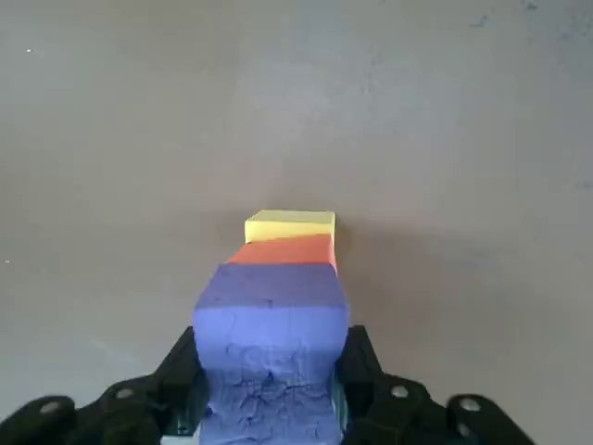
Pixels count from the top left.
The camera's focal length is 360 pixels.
Camera distance of the spot at <87, 176>?
(A) 31.8 cm
(B) 14.8 cm
(C) 6.9 cm

(A)

Distance of the purple cube at <271, 344> from the lens?
(A) 11.6 cm
(B) 6.4 cm
(C) 21.1 cm
(D) 38.4 cm

(A)

what is distance of the yellow cube at <289, 223> to the camera
(A) 25.0 cm
(B) 52.5 cm

(A)

distance from camera to the spot at <410, 153>?
(A) 60.2 cm
(B) 28.3 cm

(B)

Tell me the distance between the camera and the spot at <170, 184>.
(A) 60.5 cm
(B) 15.9 cm
(C) 31.1 cm
(D) 8.2 cm

(C)

